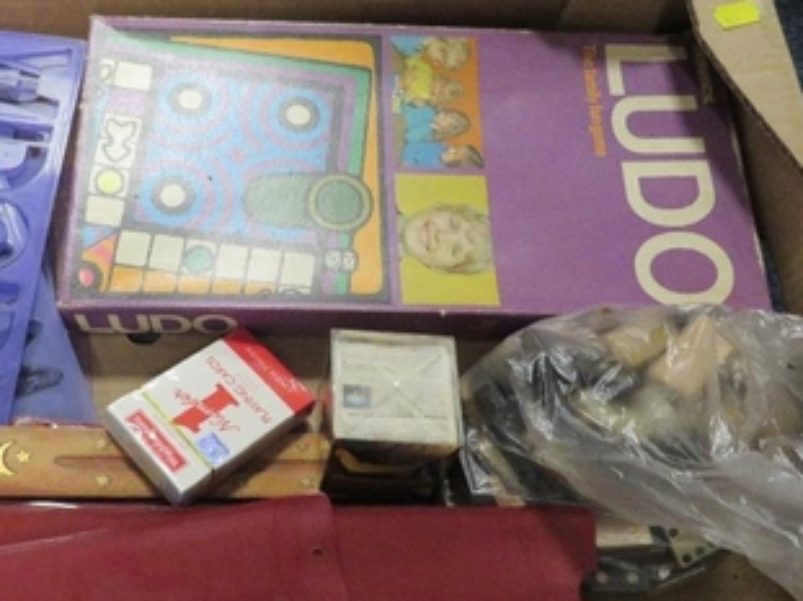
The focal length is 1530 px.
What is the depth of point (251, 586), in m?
0.734
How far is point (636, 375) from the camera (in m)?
0.727
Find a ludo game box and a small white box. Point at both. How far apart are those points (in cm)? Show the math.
Ludo game box: at (393, 179), depth ≈ 81.8 cm
Small white box: at (207, 416), depth ≈ 75.1 cm
Gap in the image plane ≈ 15.5 cm
Depth gap = 81.8 - 75.1 = 6.7 cm
Distance = √(gap in the image plane² + depth gap²) = √(15.5² + 6.7²) = 16.9 cm
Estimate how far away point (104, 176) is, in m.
0.808
